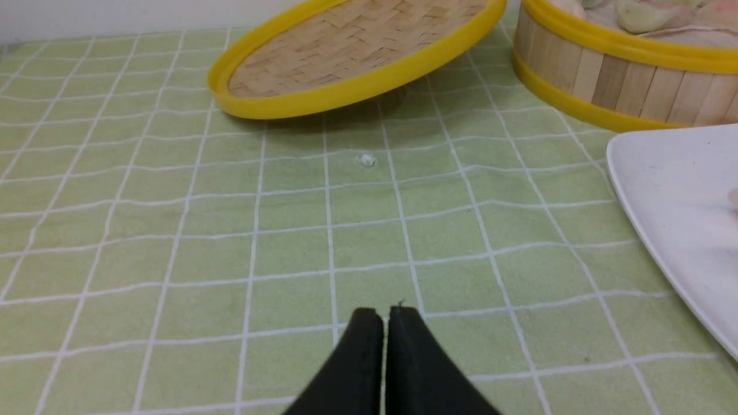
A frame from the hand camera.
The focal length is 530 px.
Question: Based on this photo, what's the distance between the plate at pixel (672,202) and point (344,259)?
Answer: It's about 21 centimeters.

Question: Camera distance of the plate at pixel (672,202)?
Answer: It's roughly 34 centimeters from the lens.

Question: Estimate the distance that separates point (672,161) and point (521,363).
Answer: About 20 centimeters, straight-line.

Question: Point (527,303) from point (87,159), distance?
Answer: Straight line: 34 centimeters.

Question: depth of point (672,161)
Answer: 36 centimeters or so.

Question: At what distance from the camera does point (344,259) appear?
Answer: It's 32 centimeters away.

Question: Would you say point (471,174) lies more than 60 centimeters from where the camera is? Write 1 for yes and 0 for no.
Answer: 0

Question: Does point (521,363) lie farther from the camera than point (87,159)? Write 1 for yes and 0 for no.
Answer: 0

